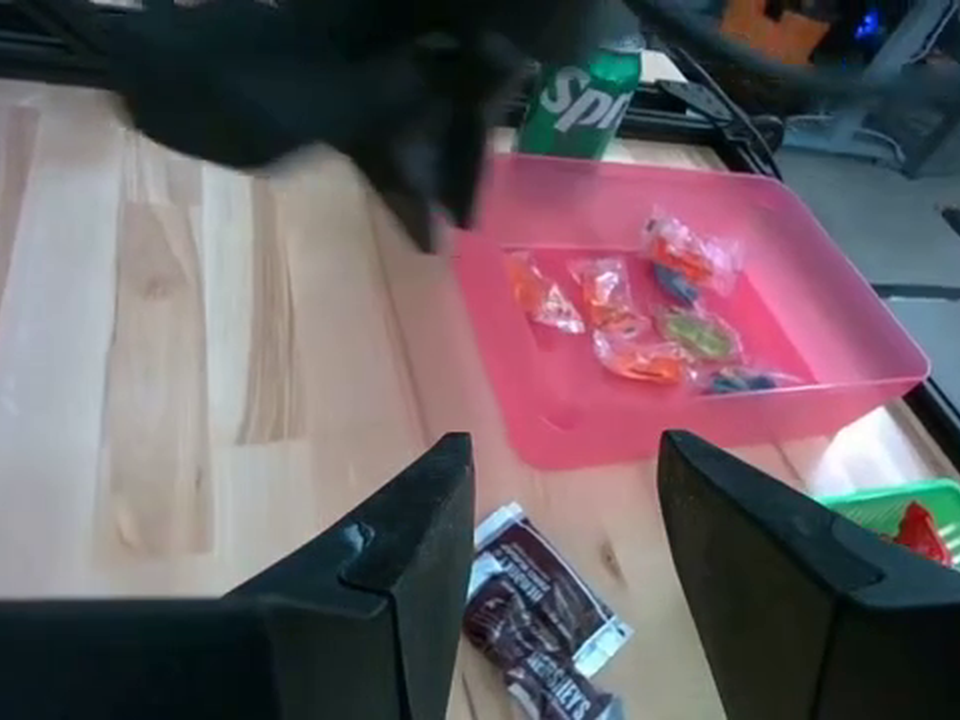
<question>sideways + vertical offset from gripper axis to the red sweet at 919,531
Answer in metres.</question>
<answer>right 0.187; down 0.139</answer>
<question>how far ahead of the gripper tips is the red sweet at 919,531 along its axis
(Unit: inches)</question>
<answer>6.9</answer>
